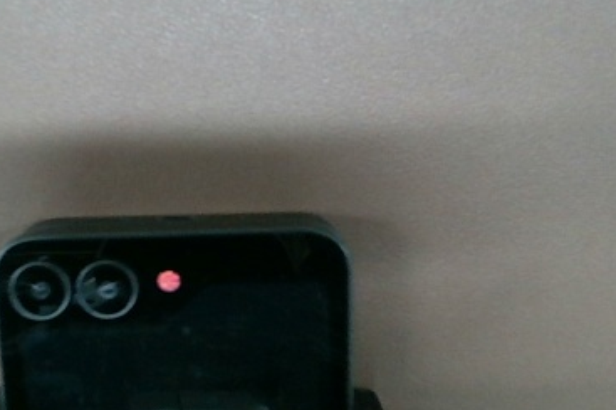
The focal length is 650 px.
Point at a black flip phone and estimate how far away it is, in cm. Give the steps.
Location: (177, 346)
Endpoints: (4, 389), (349, 389)
Size in pixels = 349 - 4 = 345 px
Real size ≈ 7.0 cm
Distance from the camera = focal length × real size / size in pixels = 650 × 7.0 / 345 = 13.2 cm
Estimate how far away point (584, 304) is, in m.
0.14
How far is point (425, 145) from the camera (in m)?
0.14
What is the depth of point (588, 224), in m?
0.14
